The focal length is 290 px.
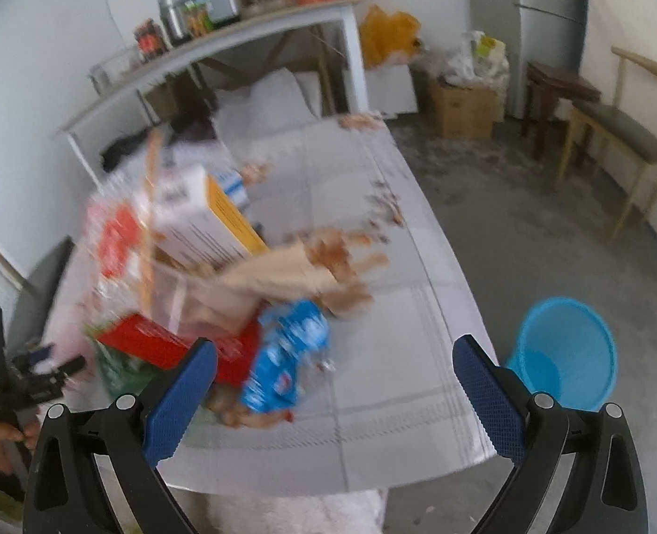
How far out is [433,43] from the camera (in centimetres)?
144.7

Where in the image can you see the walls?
(47, 94)

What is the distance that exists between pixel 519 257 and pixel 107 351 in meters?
0.988

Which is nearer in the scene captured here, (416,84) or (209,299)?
(209,299)

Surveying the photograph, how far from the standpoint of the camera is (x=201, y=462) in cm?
17.9

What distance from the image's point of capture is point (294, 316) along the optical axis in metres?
0.216

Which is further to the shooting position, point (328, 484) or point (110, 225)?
point (110, 225)

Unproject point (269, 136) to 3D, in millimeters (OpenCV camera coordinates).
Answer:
(-117, -256, 521)

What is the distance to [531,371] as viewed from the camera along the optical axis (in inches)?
21.84

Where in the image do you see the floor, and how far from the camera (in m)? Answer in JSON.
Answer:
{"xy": [539, 235], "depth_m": 0.801}

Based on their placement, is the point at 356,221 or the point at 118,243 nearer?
the point at 118,243

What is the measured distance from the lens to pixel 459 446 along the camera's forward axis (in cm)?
15.7

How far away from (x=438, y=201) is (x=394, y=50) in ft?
3.331

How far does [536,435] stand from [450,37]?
2.246 m

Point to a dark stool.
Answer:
[558,89]

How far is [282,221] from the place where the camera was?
343 mm

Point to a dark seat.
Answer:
(629, 131)

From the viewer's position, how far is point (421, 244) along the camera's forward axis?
11.05 inches

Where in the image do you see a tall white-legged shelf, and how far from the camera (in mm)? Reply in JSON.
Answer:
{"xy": [235, 38], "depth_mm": 549}

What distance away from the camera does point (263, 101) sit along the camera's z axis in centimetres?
113.9

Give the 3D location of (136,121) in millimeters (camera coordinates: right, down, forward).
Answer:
(-1239, -922, 1376)

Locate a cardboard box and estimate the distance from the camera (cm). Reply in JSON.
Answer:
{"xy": [464, 108], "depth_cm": 111.4}

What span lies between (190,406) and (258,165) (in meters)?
0.434
